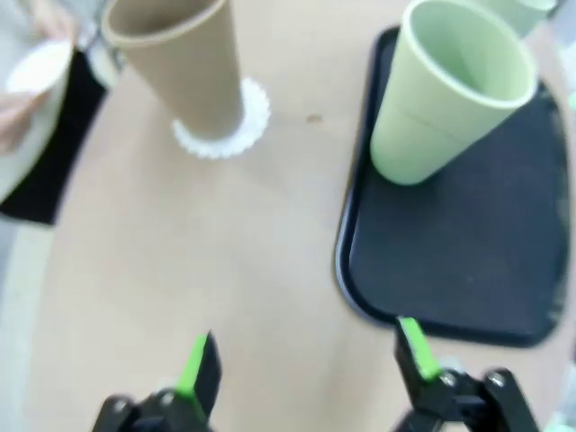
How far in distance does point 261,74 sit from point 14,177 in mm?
379

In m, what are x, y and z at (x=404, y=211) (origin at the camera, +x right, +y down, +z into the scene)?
(0.107, -0.009, 0.287)

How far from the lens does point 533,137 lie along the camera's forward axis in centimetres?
30.2

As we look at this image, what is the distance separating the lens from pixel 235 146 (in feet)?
1.006

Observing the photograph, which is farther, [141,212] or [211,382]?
[141,212]

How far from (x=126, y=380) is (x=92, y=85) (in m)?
0.504

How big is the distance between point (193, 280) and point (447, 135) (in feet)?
0.762

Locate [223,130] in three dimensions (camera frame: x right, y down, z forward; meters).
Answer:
(-0.059, -0.084, 0.291)

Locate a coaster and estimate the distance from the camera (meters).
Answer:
(256, 112), 0.314 meters

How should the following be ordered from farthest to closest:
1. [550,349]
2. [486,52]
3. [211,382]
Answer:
[550,349], [486,52], [211,382]

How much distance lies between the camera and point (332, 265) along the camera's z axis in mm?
280

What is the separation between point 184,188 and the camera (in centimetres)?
29.9

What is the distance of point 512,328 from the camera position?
257 millimetres

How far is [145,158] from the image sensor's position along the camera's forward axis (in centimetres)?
30.7

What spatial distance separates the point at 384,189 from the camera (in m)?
0.292

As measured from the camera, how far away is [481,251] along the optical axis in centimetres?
27.6

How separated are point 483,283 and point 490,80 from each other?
18.5cm

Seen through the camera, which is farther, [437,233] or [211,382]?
[437,233]
